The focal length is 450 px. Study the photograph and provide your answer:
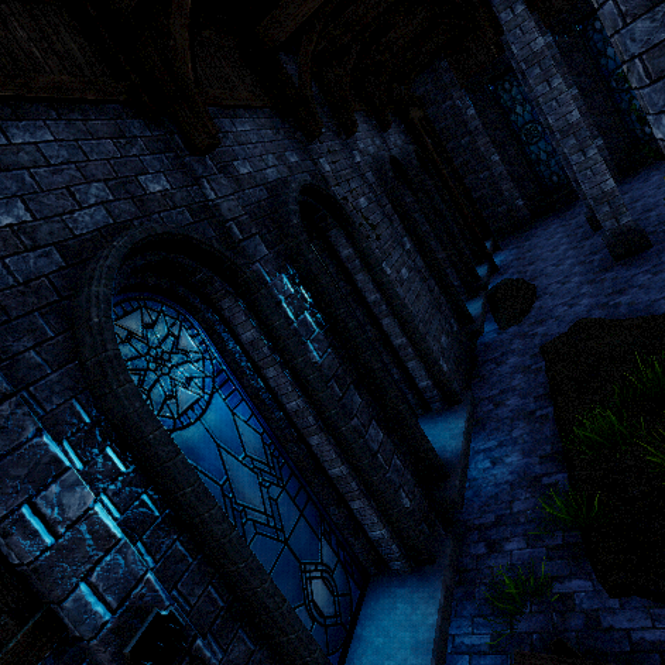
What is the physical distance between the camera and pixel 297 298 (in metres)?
4.89

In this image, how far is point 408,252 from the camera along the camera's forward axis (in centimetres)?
904

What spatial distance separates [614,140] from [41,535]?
64.3ft

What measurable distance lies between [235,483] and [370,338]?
377 centimetres

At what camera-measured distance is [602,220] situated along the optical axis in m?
10.3

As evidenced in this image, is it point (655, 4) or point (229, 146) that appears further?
point (229, 146)

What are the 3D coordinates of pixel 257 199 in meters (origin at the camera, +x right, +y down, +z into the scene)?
(-0.88, -1.55, 5.16)

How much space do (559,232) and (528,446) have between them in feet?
35.2

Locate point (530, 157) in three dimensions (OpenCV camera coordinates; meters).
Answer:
(7.43, -6.65, 17.45)

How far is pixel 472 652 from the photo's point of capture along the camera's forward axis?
437 centimetres

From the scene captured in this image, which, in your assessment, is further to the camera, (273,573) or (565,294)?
(565,294)

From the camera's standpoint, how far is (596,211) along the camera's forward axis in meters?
10.2

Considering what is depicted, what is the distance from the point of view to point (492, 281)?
46.6ft

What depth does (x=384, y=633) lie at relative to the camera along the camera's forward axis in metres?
4.20

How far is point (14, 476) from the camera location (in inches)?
83.8

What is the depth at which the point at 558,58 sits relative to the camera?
1555cm

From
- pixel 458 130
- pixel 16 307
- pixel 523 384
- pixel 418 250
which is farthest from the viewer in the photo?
pixel 458 130

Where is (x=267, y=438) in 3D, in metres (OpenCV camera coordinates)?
(-0.64, 1.02, 4.37)

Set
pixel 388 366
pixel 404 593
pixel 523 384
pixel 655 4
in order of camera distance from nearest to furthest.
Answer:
pixel 655 4
pixel 404 593
pixel 388 366
pixel 523 384

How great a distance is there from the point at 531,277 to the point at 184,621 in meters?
12.2

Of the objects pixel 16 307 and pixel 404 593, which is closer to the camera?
pixel 16 307

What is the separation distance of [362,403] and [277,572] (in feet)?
6.44

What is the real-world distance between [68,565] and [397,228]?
26.0ft
